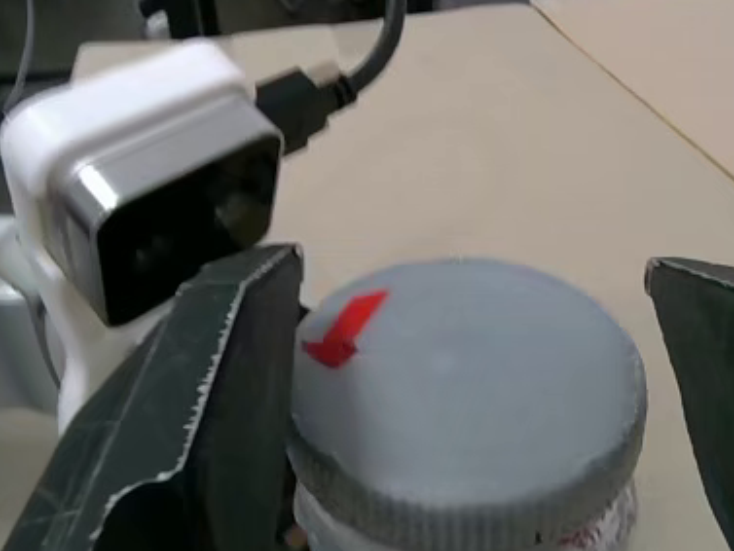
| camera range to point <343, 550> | 99 mm |
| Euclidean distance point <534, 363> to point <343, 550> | 33 mm |
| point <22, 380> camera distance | 239 mm |
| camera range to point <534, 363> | 100 mm |
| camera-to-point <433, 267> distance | 117 mm |
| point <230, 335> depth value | 74 mm |
